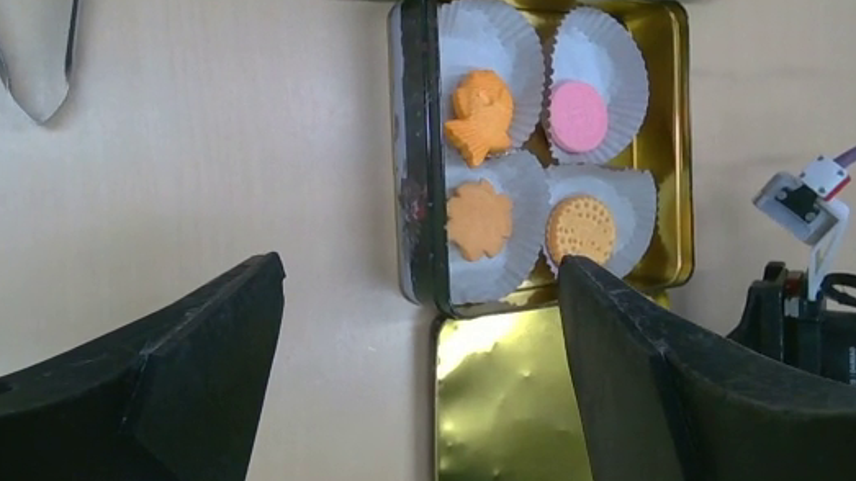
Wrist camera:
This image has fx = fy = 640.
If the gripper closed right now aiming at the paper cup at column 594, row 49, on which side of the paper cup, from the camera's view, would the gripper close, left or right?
left

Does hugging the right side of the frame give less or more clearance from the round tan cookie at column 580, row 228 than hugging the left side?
less

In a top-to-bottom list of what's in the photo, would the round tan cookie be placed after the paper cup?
yes

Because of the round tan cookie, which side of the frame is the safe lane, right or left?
left

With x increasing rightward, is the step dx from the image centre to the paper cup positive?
yes

